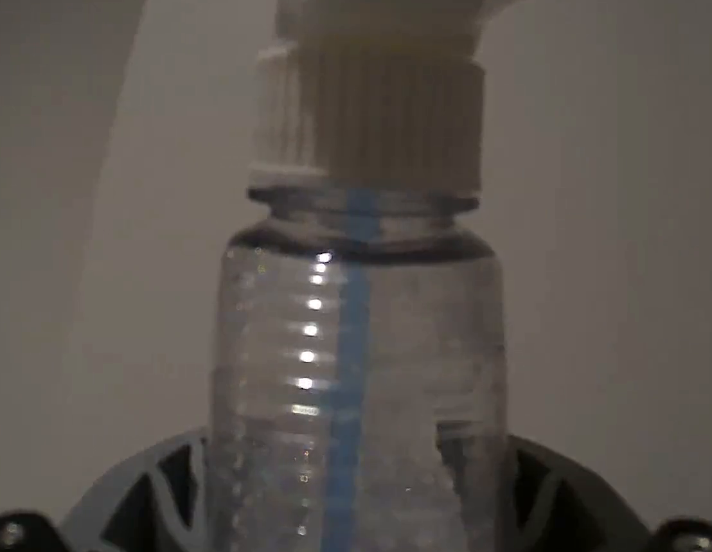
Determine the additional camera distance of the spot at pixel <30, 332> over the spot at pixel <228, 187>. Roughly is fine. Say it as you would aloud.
Three hundred seven millimetres
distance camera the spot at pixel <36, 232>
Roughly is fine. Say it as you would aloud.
Five hundred ninety-nine millimetres
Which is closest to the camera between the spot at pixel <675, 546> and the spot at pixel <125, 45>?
The spot at pixel <675, 546>
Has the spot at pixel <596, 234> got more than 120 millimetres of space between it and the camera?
Yes
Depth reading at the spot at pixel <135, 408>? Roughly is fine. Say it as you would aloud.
Two hundred fifty-six millimetres
